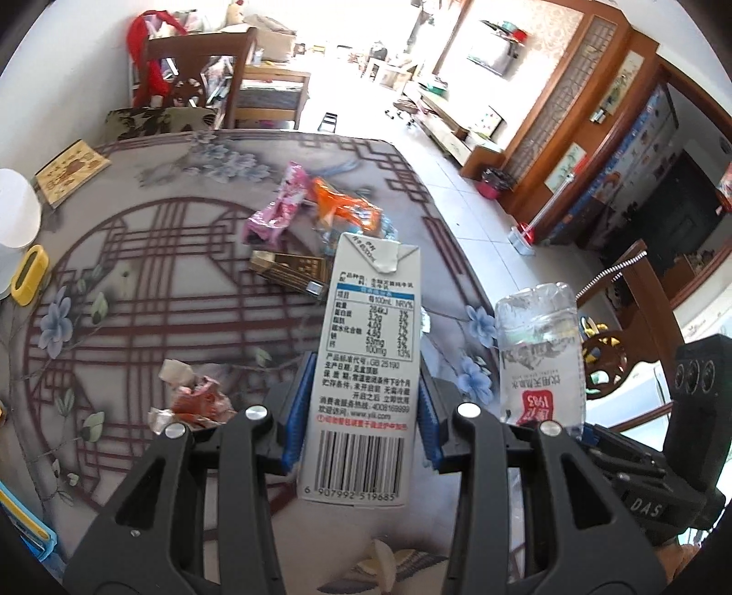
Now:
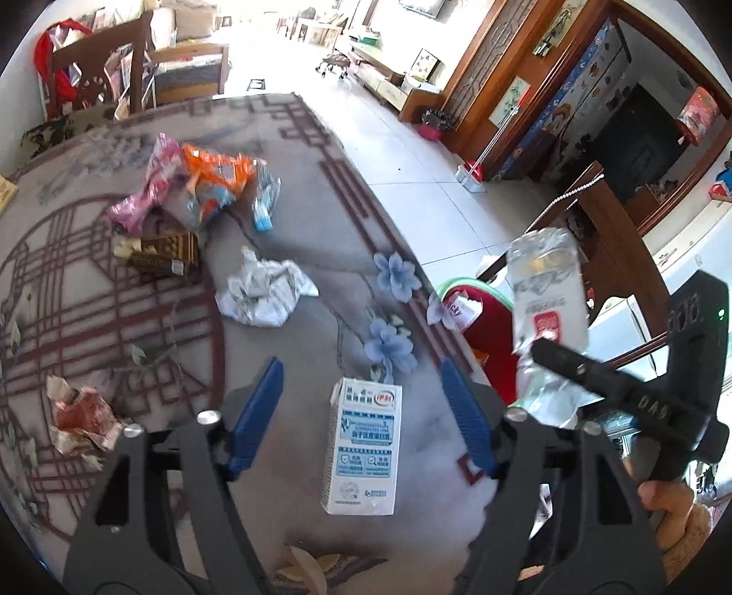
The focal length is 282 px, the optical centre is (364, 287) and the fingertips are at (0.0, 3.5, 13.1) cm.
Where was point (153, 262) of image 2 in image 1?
[291, 279]
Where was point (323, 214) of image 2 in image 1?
[427, 264]
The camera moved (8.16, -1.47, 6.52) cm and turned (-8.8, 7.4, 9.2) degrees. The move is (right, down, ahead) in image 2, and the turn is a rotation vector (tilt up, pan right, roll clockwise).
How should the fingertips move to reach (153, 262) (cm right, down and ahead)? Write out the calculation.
Same point in image 1: (291, 279)
Lens distortion: too large to triangulate
Depth by eye ≈ 21.7 cm
Right of the camera ≈ -20.4 cm
Down from the camera ≈ -2.4 cm
From the fingertips = (right, down, depth) - fingertips = (-20.4, -2.4, 21.7) - (0.0, 3.5, 13.1) = (-20.4, -5.9, 8.6) cm
Between the fingers? no
